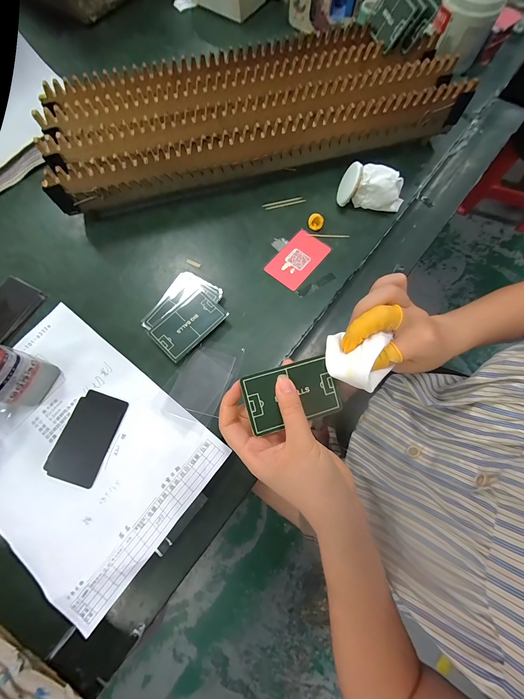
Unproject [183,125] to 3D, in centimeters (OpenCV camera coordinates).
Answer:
(-10.5, -30.1, 36.1)

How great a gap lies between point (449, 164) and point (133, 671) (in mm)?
1555

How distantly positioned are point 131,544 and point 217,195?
17.95 inches

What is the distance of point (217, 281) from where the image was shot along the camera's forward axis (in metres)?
0.365

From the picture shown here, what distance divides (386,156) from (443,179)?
0.320 ft

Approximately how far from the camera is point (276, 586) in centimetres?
90.4

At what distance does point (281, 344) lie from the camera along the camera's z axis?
0.338 meters

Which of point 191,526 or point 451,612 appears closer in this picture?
point 451,612

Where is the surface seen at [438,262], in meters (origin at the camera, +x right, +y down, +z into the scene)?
(0.803, -0.394, 1.222)

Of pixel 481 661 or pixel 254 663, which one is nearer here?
pixel 481 661

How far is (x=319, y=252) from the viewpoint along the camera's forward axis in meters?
0.374

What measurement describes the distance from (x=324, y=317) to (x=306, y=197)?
186 mm

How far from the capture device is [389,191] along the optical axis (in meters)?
0.360

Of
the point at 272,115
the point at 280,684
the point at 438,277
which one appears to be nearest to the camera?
the point at 272,115

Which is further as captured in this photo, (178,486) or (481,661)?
(178,486)

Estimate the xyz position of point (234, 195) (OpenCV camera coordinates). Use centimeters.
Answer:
(-4.3, -23.5, 40.9)

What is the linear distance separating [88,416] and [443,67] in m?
0.656

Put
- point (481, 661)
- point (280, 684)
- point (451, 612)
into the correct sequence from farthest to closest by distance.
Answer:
point (280, 684), point (451, 612), point (481, 661)

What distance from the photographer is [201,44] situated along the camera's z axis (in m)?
0.502

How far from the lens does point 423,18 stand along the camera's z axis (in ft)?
1.198

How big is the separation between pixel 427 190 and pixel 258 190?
0.859 feet

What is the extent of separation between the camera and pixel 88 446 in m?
0.302

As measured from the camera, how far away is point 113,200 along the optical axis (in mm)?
374
